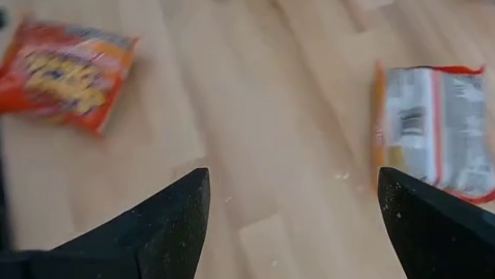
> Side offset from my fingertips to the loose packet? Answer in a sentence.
The left-right offset of the loose packet with respect to the end effector is 14.9 cm right.
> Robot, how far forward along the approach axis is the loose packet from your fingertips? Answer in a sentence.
The loose packet lies ahead of the gripper tips, along the gripper axis, by 19.8 cm.
